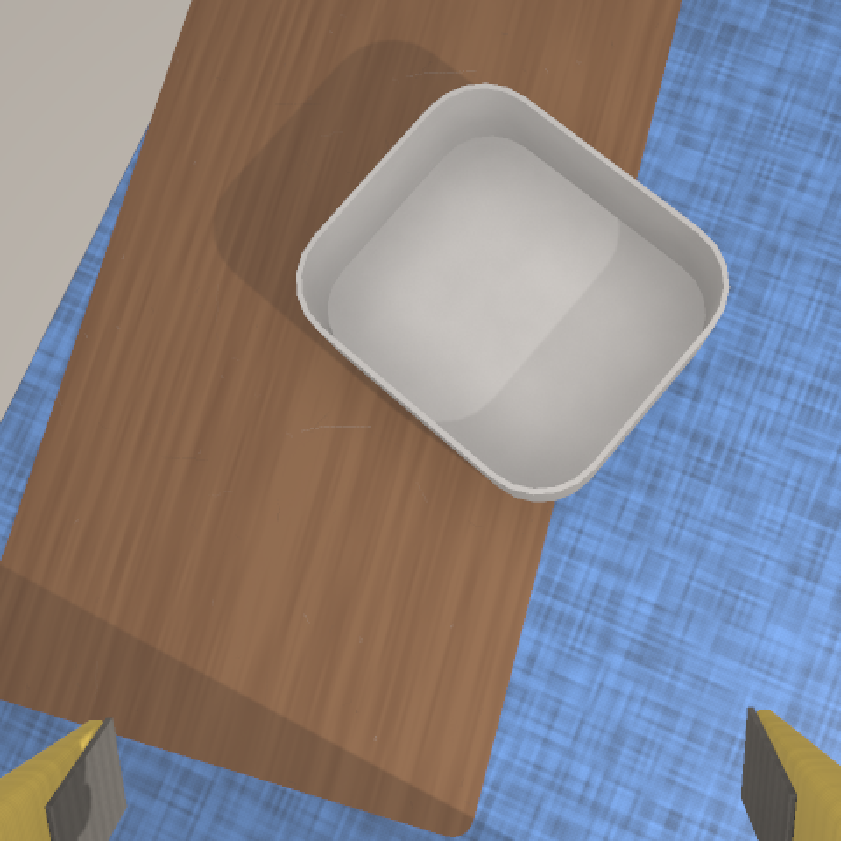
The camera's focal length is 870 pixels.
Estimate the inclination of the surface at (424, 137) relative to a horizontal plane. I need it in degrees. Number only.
90
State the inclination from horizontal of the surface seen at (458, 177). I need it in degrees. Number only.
0
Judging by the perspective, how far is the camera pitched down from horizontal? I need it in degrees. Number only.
77
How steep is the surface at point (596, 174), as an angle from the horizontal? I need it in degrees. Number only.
90
